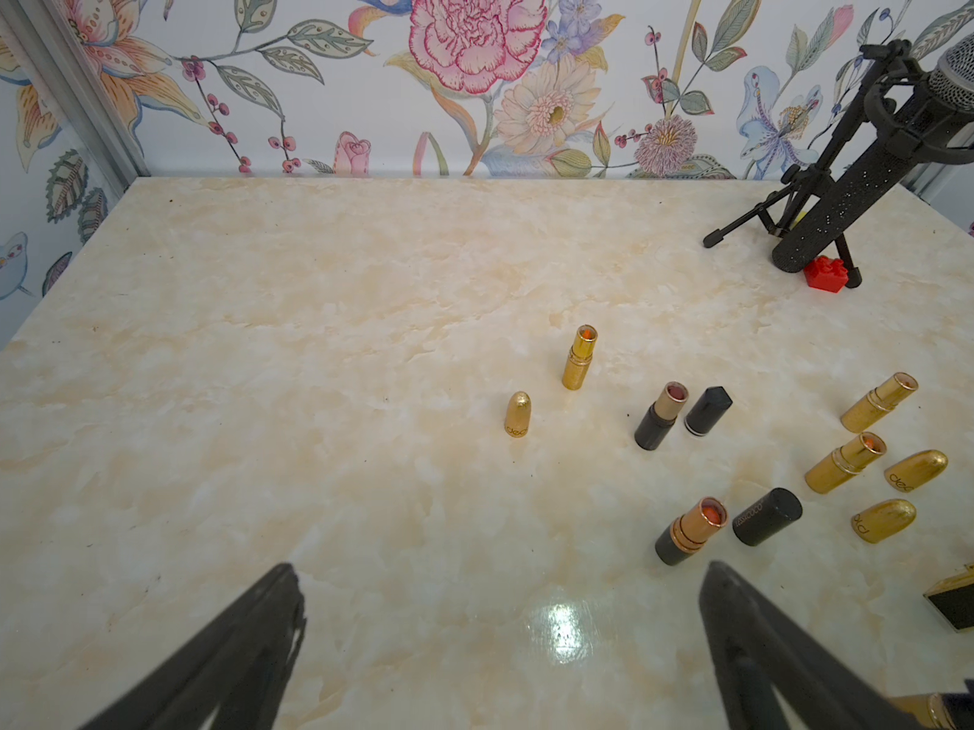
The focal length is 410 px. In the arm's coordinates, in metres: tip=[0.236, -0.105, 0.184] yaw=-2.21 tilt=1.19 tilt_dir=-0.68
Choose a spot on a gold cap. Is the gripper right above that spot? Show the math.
Gold cap: at (919, 467)
Where the gripper would land: (473, 677)
Gap right in the picture ≈ 0.328 m
Gap up in the picture ≈ 0.117 m
Picture right, in the arm's axes = (cos(yaw), sin(yaw)) = (cos(-2.21), sin(-2.21)) = (-0.597, -0.803)
Picture up, in the arm's axes = (-sin(yaw), cos(yaw)) = (0.803, -0.597)
Move = gap right × picture right + gap up × picture up = 0.328 × (-0.597, -0.803) + 0.117 × (0.803, -0.597) = (-0.102, -0.333) m
Goal = tip + move = (0.236, -0.105) + (-0.102, -0.333) = (0.134, -0.438) m
Length of the move = √((-0.102)² + (-0.333)²) = 0.348 m
Lined up (within 0.02 m)? 0.348 ≥ 0.02, so no
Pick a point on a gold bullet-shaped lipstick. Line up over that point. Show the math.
Gold bullet-shaped lipstick: at (882, 399)
Where the gripper would land: (473, 677)
Gap right in the picture ≈ 0.317 m
Gap up in the picture ≈ 0.165 m
Picture right, in the arm's axes = (cos(yaw), sin(yaw)) = (cos(-2.21), sin(-2.21)) = (-0.597, -0.803)
Picture up, in the arm's axes = (-sin(yaw), cos(yaw)) = (0.803, -0.597)
Move = gap right × picture right + gap up × picture up = 0.317 × (-0.597, -0.803) + 0.165 × (0.803, -0.597) = (-0.057, -0.353) m
Goal = tip + move = (0.236, -0.105) + (-0.057, -0.353) = (0.179, -0.458) m
Length of the move = √((-0.057)² + (-0.353)²) = 0.358 m
Lined up before moving (within 0.02 m)? 0.358 ≥ 0.02, so no
